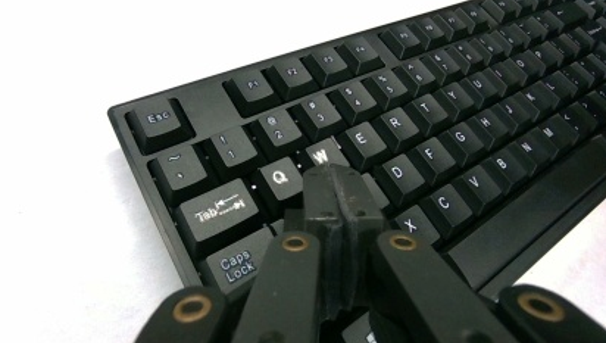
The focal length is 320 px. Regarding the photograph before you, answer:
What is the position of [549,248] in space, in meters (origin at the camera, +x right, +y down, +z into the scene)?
(0.099, 0.031, 0.128)

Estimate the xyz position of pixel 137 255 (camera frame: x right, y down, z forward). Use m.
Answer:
(-0.058, 0.029, 0.111)

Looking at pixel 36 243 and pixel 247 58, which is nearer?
pixel 36 243

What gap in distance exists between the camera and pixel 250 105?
12.4 cm

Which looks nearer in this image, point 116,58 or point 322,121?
point 322,121

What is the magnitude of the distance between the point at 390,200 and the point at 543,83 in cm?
11.9

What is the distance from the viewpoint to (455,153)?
0.136 meters

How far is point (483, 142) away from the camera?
0.465ft

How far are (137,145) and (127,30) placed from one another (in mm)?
82

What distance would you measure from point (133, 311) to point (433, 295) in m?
0.095

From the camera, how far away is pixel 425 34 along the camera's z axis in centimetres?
16.4

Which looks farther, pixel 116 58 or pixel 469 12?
pixel 469 12

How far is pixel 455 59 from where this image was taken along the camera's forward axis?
16.4 centimetres

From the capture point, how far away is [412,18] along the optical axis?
170 mm

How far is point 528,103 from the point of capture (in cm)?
15.8

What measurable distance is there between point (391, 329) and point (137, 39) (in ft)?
0.549

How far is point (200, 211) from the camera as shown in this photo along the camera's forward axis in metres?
0.101

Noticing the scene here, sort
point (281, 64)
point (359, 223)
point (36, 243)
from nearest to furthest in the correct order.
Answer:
point (359, 223) < point (36, 243) < point (281, 64)

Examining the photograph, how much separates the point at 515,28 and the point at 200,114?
0.611 feet

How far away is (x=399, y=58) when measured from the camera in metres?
0.158

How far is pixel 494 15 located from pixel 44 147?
0.800 ft

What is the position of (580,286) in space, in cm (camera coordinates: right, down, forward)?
(12.0, 5.0, 13.7)

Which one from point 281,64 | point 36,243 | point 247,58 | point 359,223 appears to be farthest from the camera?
point 247,58
